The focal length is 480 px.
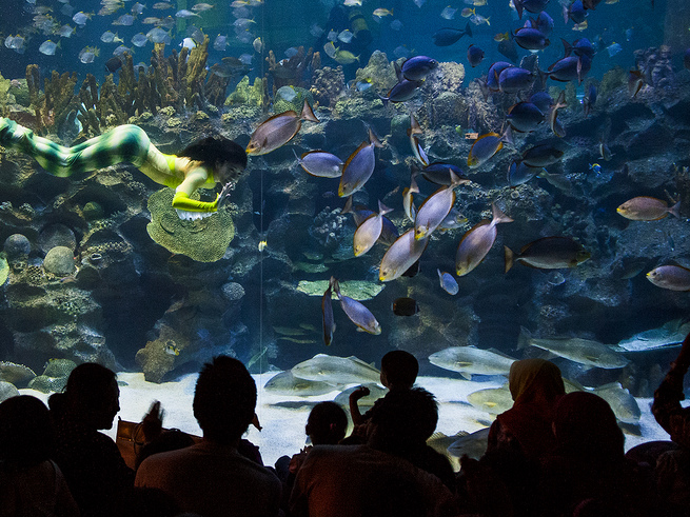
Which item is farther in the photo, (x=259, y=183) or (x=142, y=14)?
(x=142, y=14)

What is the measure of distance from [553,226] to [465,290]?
1.59 meters

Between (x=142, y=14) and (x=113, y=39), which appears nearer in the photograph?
(x=113, y=39)

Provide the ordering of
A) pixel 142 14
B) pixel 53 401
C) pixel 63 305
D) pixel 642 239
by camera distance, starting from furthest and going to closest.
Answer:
pixel 142 14, pixel 642 239, pixel 63 305, pixel 53 401

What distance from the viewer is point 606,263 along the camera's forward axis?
7.54 meters

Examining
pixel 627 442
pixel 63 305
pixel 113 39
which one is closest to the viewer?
pixel 627 442

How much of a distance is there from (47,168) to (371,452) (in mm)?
2934

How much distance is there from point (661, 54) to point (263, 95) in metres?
8.99

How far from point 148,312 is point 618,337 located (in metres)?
7.01

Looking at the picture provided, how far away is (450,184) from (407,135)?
4.64 metres

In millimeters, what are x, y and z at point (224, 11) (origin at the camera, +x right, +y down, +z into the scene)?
(-3623, -7401, 14112)

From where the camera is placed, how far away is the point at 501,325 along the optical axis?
26.5 ft

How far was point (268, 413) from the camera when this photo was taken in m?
5.34

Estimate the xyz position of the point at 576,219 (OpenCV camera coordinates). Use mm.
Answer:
(3623, -621, 8001)

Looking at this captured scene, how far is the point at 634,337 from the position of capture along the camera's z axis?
691 centimetres

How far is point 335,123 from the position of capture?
8319mm

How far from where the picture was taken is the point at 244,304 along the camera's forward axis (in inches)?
296

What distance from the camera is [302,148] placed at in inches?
315

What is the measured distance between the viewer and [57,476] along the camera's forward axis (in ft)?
4.52

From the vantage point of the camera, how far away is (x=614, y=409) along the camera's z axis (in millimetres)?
5083

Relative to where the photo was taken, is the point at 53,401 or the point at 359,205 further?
the point at 359,205

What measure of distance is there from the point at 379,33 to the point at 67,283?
1687 cm

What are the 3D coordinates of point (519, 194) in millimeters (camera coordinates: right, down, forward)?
(2511, -940, 7290)
